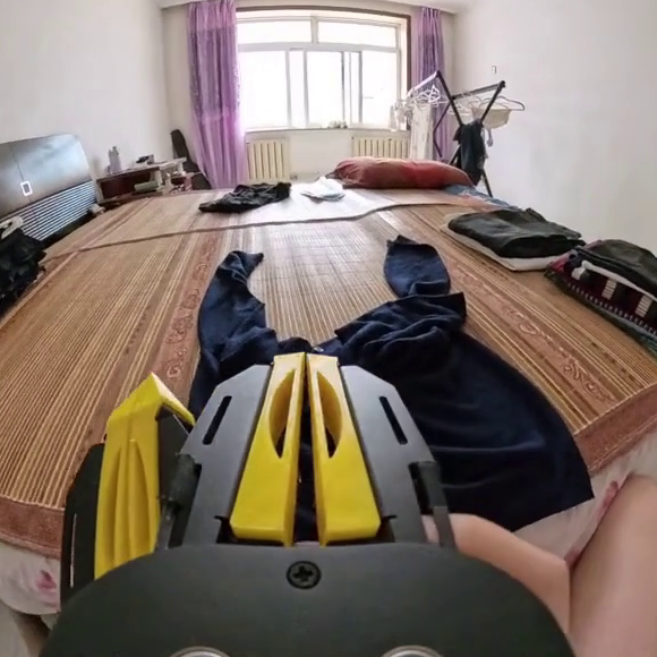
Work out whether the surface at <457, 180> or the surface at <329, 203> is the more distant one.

The surface at <457, 180> is farther.

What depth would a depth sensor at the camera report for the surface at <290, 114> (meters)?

The surface at <290, 114> sits about 3.99 m away.

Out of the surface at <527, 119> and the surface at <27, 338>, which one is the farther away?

The surface at <527, 119> is more distant.

